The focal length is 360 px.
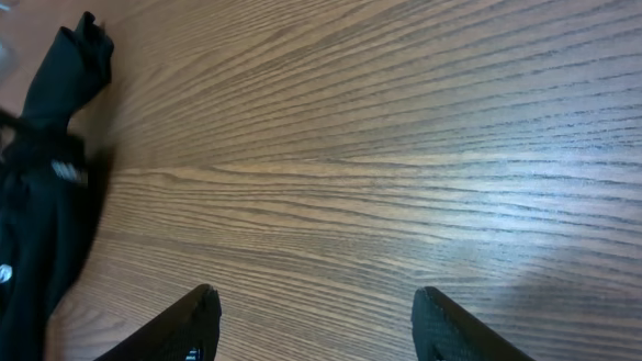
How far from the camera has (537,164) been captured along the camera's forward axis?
0.196 m

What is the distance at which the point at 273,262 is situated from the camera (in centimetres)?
28.1

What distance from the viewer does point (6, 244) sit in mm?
417

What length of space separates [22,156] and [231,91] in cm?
22.3

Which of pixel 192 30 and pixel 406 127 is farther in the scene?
pixel 192 30

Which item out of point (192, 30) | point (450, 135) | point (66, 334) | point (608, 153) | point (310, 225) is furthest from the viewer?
point (66, 334)

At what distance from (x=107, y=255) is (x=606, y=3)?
1.615 feet

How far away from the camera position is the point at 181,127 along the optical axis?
0.369m

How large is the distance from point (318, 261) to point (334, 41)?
0.562 feet

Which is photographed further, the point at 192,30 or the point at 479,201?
the point at 192,30

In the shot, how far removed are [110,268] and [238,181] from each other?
0.707 ft

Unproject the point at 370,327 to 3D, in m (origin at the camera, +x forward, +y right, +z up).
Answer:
(0.233, 0.032, -0.096)

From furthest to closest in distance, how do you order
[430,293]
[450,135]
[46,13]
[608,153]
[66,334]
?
[46,13] > [66,334] > [450,135] > [608,153] > [430,293]

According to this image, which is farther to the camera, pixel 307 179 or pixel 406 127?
pixel 307 179

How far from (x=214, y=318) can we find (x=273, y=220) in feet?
0.639

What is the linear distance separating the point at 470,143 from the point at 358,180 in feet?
0.253

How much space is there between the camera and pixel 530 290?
0.623 feet

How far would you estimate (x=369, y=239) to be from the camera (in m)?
0.242

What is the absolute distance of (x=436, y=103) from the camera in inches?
9.06

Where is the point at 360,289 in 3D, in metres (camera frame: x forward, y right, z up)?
(0.240, 0.026, -0.073)

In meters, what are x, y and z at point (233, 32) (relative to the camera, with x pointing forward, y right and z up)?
(0.346, -0.087, 0.146)

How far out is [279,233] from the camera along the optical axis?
283mm

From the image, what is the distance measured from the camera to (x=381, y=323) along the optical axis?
23.0 centimetres
